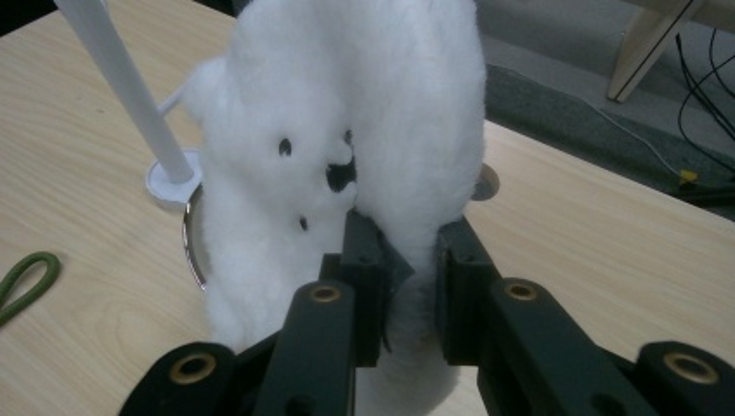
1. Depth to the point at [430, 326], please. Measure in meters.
around 0.090 m
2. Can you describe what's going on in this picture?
A black two-fingered gripper is closed around part of a fluffy white plush toy with dark eyes and a dark nose, above a light wooden table. A white pole with a round base stands behind it on the left, and a green loop of cord lies at the left edge. Beyond the table there is a grey floor with some cables.
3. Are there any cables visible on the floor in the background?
Yes, some dark and light cables.
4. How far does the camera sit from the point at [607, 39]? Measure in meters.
around 1.702 m
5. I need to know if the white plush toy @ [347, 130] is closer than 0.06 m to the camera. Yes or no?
no
